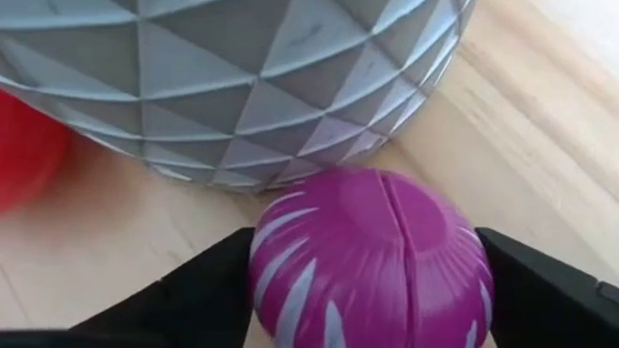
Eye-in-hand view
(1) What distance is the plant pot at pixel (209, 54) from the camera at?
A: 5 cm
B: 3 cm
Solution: A
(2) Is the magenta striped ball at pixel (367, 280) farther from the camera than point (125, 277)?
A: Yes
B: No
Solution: B
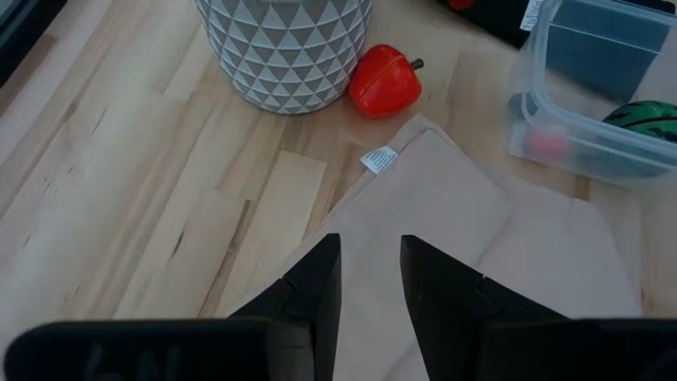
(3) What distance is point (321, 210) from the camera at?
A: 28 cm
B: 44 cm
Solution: A
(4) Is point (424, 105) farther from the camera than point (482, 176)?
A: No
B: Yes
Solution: B
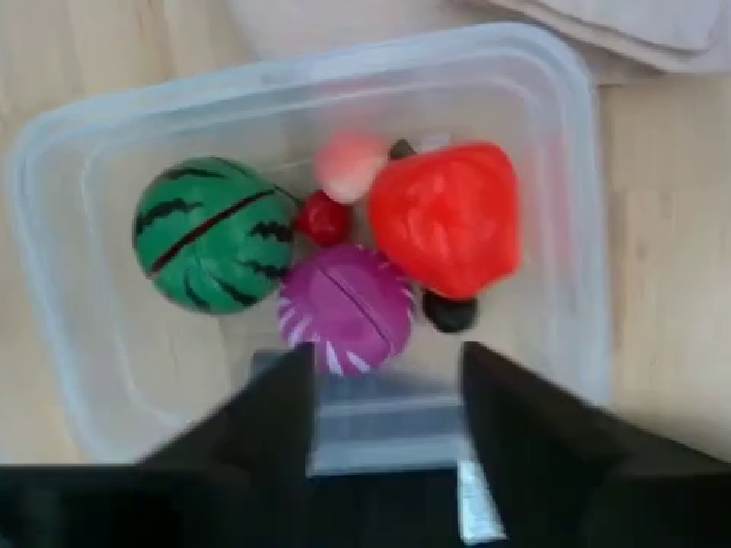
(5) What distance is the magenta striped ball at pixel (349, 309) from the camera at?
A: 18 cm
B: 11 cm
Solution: A
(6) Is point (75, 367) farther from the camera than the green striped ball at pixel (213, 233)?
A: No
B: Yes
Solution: B
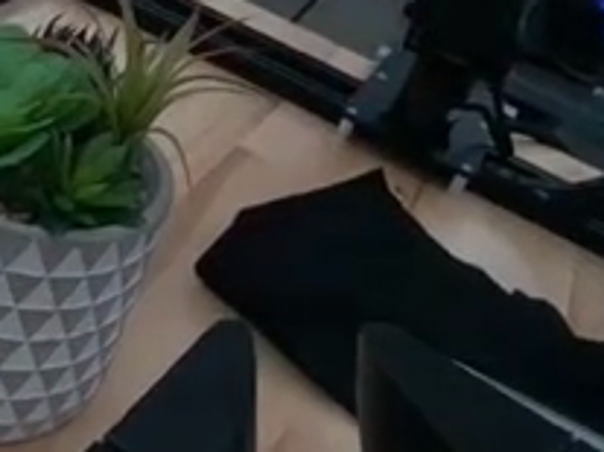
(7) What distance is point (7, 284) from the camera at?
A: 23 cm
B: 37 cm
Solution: B
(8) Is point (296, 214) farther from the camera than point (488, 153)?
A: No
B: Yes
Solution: A
